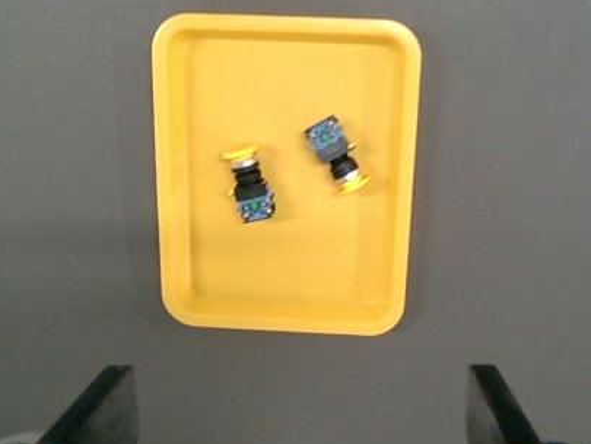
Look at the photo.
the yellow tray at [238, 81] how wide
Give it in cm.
26.4

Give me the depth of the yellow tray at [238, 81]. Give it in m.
0.591

